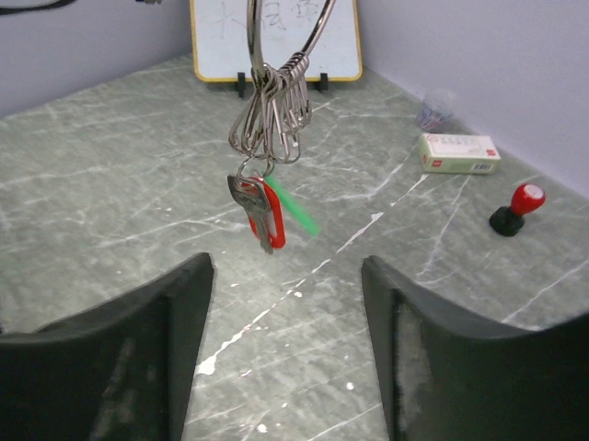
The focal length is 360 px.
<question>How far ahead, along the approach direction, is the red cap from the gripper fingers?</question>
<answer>8.9 inches forward.</answer>
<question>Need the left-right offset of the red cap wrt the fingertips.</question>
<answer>11.4 inches to the right, more or less.</answer>
